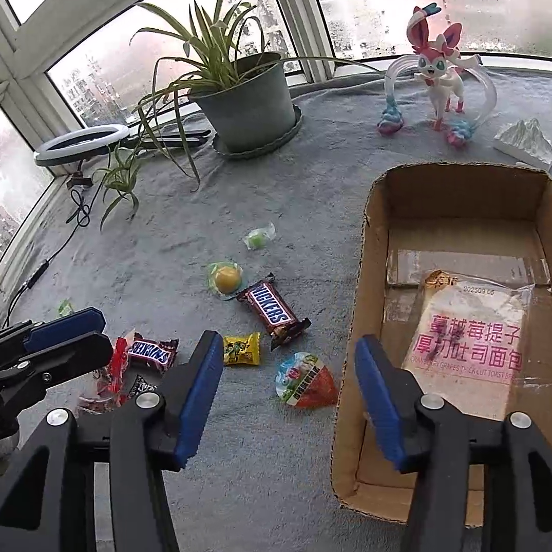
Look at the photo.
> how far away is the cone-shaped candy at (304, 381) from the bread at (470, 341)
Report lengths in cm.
~12.1 cm
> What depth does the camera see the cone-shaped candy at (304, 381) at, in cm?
About 22.1 cm from the camera.
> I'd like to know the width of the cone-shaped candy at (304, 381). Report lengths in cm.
Best guess: 4.4 cm.
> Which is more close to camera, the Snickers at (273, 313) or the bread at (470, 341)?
The nearer one is the bread.
